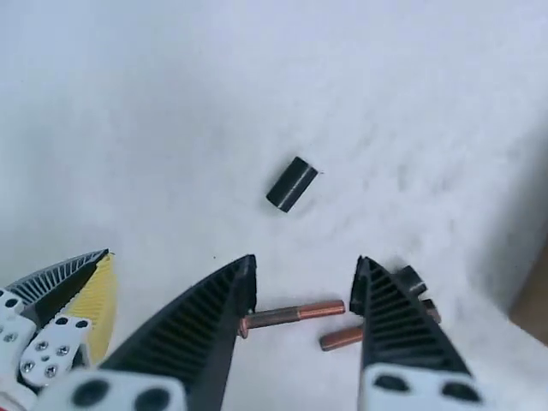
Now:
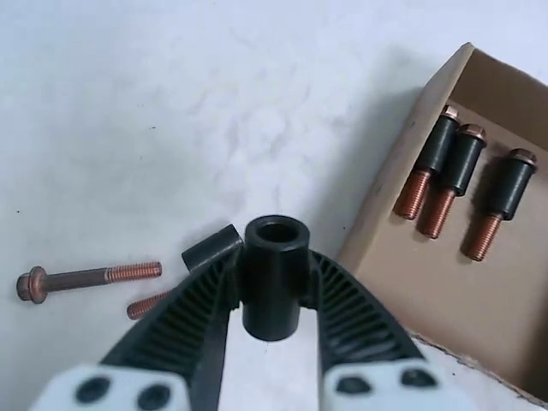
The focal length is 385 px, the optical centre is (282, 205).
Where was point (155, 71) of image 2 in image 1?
[316, 113]
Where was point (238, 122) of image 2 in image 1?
[405, 157]
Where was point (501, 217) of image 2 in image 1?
out of view
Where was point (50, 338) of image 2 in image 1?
[258, 367]
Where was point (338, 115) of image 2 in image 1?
[517, 136]
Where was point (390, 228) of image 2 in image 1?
out of view
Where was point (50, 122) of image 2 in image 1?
[229, 175]
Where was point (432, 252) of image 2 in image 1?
out of view
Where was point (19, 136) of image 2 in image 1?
[205, 191]
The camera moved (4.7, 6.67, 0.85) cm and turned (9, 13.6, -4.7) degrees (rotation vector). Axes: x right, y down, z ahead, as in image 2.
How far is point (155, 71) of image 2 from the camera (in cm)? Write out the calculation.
Match in image 1: (316, 113)
Lens distortion: small
Without the rotation = (316, 113) rotated by (-9, -13.6, 4.7) degrees = (229, 174)
Parallax in y = 174 - 71 = 103 px
Pixels from centre = 174 - 205 = -31 px
Depth = (focal length * move down - pixels from centre * move ahead) / parallax = (385 * 6.67 - (-31) * 0.85) / 103 = (2567.95 - (-26.35)) / 103 = 2594.3 / 103 = 25.2 cm
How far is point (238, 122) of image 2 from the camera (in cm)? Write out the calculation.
Match in image 1: (405, 157)
Lens distortion: small
Without the rotation = (405, 157) rotated by (-9, -13.6, 4.7) degrees = (310, 225)
Parallax in y = 225 - 122 = 103 px
Pixels from centre = 225 - 205 = 20 px
Depth = (focal length * move down - pixels from centre * move ahead) / parallax = (385 * 6.67 - 20 * 0.85) / 103 = (2567.95 - 17) / 103 = 2550.95 / 103 = 24.8 cm
